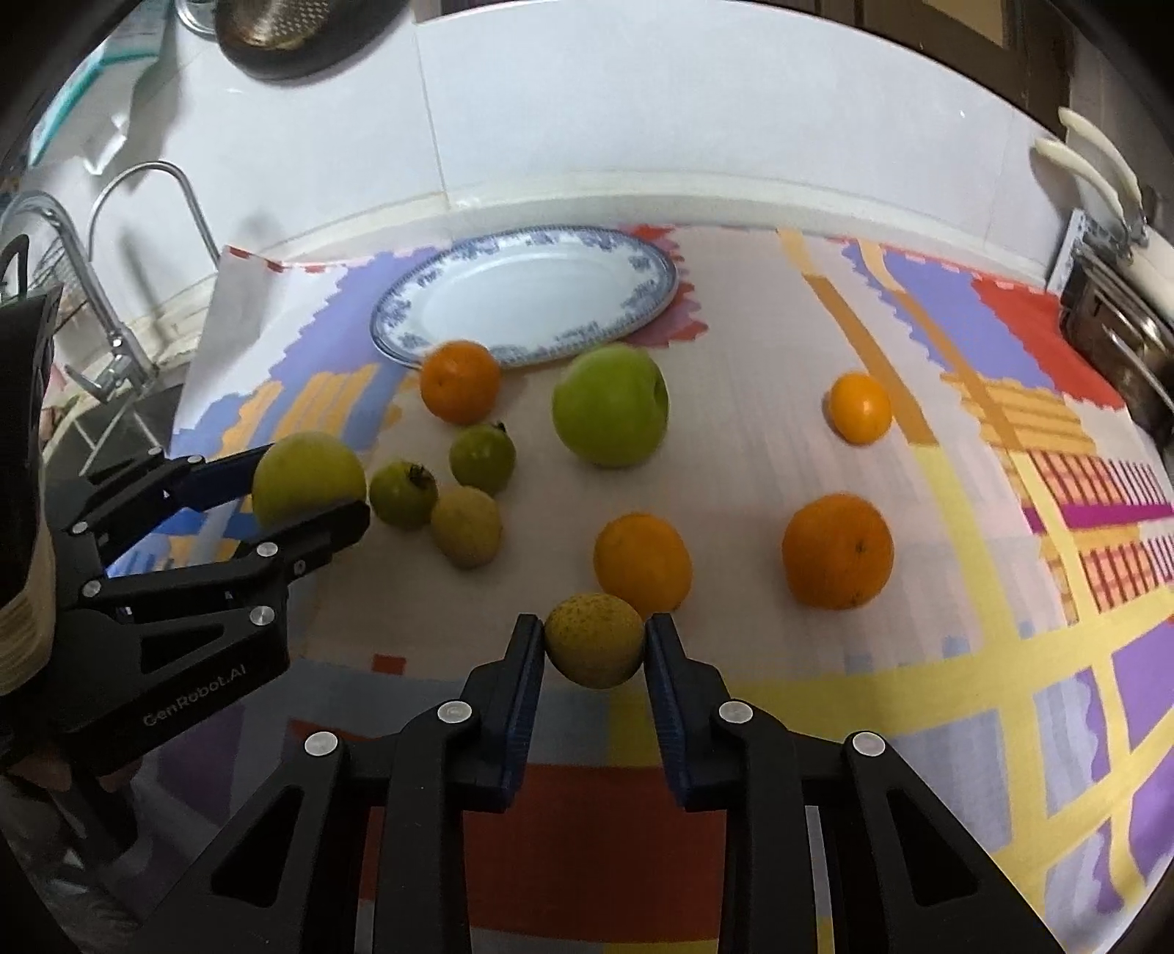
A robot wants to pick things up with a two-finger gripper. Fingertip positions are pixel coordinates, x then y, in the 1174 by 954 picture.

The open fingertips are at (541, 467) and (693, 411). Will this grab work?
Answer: Yes

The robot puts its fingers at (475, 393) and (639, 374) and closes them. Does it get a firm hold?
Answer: No

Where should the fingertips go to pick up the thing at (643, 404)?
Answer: [[519, 437], [707, 429]]

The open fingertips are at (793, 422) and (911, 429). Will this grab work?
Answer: Yes

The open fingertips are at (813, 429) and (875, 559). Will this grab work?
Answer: No

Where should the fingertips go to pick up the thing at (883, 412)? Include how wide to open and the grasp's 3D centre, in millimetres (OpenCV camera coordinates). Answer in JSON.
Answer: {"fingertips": [[806, 396], [903, 448]], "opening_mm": 57, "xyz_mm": [129, -41, 194]}

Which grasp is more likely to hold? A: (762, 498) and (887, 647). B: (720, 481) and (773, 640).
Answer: A

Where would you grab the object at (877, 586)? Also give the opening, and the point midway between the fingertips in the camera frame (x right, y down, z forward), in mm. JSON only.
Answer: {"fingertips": [[759, 517], [889, 622]], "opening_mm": 64, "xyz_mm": [84, 23, 148]}

